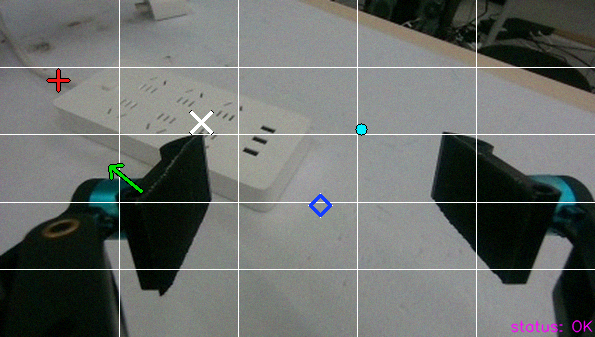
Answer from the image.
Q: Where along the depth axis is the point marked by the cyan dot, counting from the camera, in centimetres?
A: 29.0 centimeters
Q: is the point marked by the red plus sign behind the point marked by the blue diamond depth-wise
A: Yes
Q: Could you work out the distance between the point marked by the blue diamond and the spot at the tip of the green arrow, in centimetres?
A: 17.9 centimeters
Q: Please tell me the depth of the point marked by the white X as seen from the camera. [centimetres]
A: 24.9 centimeters
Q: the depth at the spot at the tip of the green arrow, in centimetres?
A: 25.4 centimeters
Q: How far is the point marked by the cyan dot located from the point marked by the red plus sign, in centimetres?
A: 32.5 centimeters
